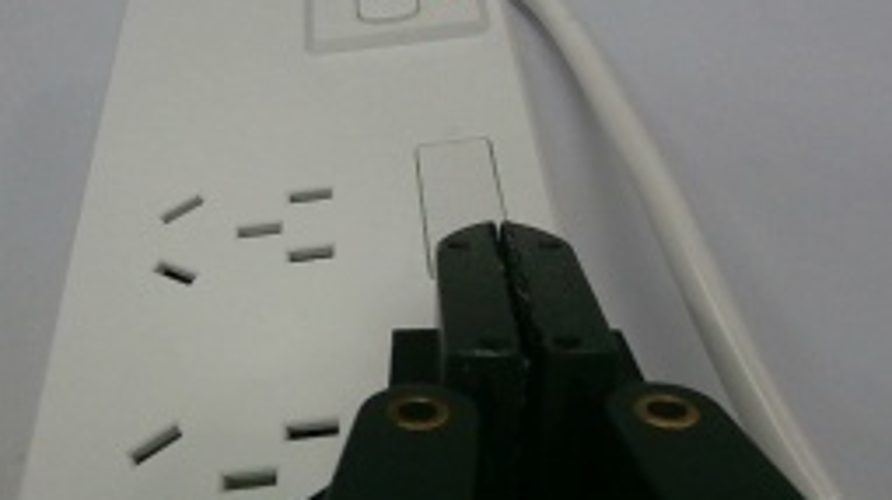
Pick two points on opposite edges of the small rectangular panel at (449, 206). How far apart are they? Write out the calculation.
Actual size ≈ 1.4 cm
Endpoints: (420, 210), (503, 200)
Size in pixels = √((503 - 420)² + (210 - 200)²) = 84 px
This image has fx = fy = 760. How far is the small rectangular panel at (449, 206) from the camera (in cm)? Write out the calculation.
Depth = focal length × actual size / size in pixels = 760 × 1.4 / 84 = 12.7 cm
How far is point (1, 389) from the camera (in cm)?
14.3
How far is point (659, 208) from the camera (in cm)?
13.2
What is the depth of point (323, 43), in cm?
15.5
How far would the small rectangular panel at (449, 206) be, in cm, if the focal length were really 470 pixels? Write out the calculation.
Depth = focal length × actual size / size in pixels = 470 × 1.4 / 84 = 7.8 cm
